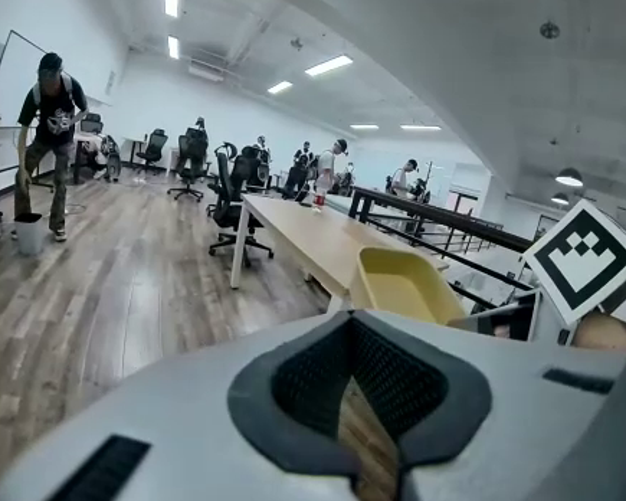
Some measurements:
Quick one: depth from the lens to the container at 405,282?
About 0.286 metres.
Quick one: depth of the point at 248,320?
About 1.505 metres.
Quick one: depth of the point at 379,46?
About 1.166 metres.
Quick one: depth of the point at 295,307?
About 1.772 metres.
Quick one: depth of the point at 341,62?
About 2.563 metres.
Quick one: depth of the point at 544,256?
About 0.106 metres.
